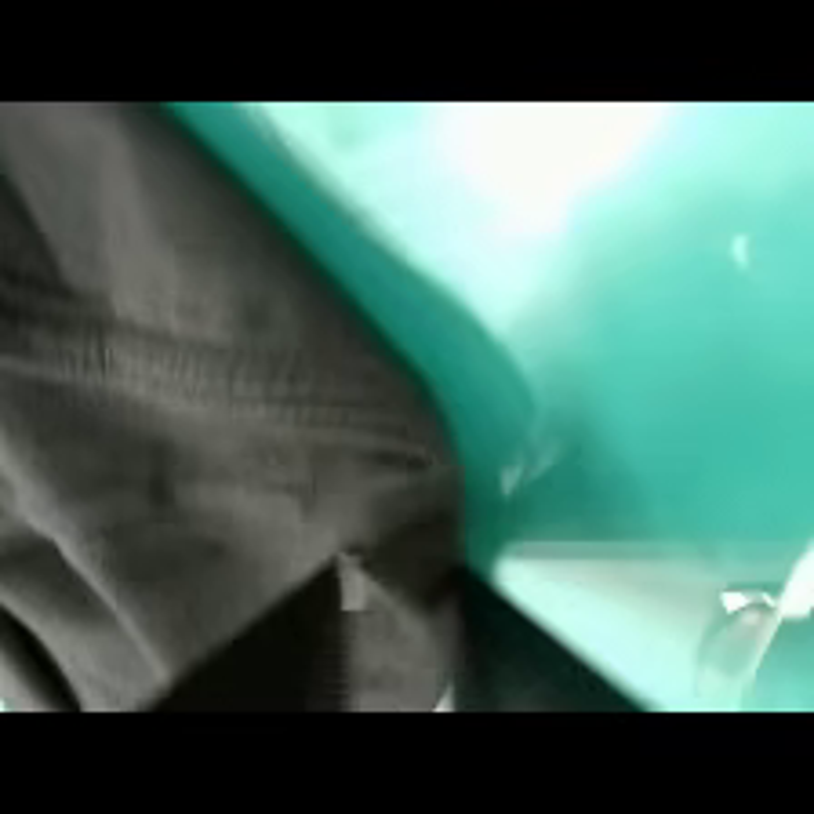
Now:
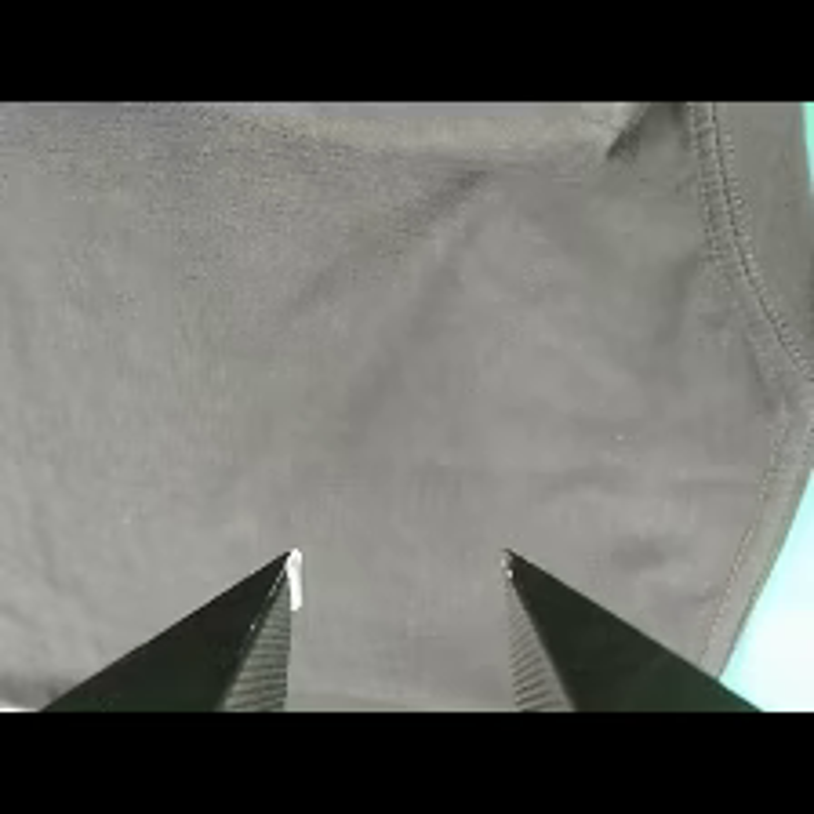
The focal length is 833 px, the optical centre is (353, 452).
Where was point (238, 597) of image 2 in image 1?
on the gripper
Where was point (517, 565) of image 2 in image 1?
on the gripper
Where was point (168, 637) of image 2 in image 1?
on the gripper
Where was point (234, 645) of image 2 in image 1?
on the gripper
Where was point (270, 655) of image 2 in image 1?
on the gripper
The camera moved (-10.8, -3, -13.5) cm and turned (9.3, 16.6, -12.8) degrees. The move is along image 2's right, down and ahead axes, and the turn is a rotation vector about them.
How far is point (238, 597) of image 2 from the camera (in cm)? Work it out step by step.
Same point in image 1: it moves with the camera, so can't triangulate
Depth ≈ 14.3 cm
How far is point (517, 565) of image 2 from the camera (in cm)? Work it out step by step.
Same point in image 1: it moves with the camera, so can't triangulate
Depth ≈ 15.6 cm
